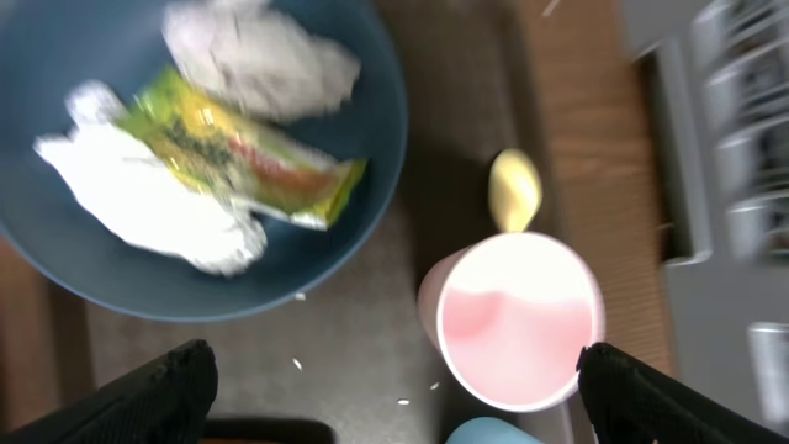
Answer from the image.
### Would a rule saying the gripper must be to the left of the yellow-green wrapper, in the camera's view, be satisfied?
No.

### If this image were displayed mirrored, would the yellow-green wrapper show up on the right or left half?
Right.

